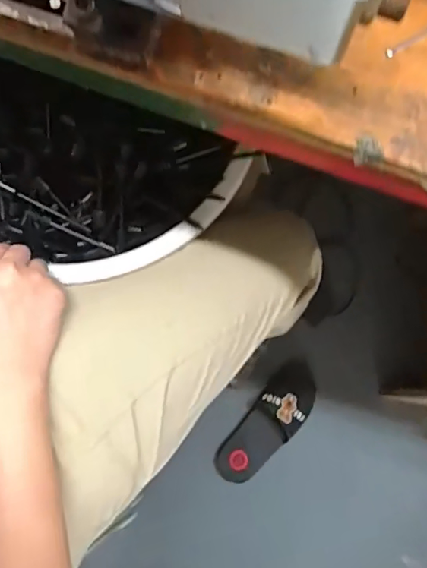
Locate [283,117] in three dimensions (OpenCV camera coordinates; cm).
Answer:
(4.0, -9.5, 27.2)

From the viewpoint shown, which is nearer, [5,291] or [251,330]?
[5,291]

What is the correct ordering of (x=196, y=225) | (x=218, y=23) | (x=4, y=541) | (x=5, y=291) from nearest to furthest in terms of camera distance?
(x=218, y=23), (x=4, y=541), (x=5, y=291), (x=196, y=225)

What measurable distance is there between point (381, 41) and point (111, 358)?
0.281 metres

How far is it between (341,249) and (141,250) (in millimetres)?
601

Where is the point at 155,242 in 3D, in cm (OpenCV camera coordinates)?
(-5.1, -3.9, 44.7)

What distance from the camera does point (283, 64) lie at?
0.899 feet

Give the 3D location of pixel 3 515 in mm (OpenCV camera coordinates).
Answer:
(-114, 124, 293)

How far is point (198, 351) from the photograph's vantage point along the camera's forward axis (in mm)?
406

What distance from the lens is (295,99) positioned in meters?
0.273

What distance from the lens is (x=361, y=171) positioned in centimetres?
29.7

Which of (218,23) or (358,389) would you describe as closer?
(218,23)

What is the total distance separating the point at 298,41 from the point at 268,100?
6.0 cm

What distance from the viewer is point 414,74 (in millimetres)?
273

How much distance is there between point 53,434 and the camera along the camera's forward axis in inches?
14.06

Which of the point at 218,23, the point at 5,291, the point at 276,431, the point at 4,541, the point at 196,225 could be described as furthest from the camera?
the point at 276,431

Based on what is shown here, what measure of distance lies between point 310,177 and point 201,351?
623 millimetres

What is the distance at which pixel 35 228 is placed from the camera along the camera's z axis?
46.9cm

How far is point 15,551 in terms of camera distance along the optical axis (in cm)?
28.4

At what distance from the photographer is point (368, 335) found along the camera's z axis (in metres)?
0.963

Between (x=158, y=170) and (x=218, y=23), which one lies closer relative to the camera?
(x=218, y=23)

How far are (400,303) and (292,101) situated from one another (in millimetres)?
742

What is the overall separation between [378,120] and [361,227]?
695 mm
